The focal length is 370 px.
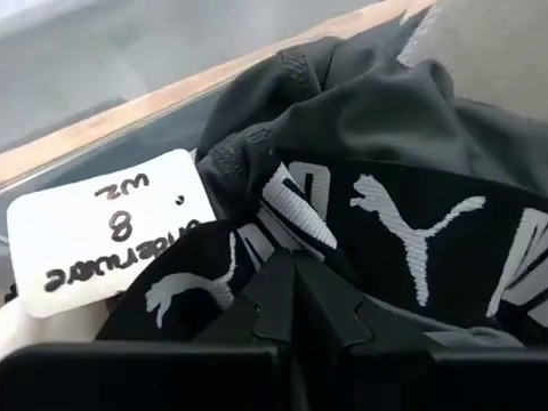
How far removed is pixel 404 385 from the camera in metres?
0.041

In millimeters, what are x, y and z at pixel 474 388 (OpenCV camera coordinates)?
(20, 18, 37)

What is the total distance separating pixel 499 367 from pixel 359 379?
2.3cm

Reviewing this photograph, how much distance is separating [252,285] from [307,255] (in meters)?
0.025

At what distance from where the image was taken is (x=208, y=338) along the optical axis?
59mm

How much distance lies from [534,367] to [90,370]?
42 millimetres

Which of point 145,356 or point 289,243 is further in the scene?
point 289,243

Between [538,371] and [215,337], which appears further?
[215,337]

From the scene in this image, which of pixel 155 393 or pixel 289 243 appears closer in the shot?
pixel 155 393

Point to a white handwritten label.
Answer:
(105, 228)

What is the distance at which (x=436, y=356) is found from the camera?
3.6cm

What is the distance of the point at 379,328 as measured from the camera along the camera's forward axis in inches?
2.49

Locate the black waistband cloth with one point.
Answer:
(230, 257)

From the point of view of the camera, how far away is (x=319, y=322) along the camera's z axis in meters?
0.073

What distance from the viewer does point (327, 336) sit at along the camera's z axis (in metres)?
0.068

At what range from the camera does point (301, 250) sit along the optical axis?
0.342ft

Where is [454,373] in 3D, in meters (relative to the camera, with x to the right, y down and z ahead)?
(0.017, 0.016, 0.036)

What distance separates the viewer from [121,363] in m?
0.034

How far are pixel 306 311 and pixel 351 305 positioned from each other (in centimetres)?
1.4
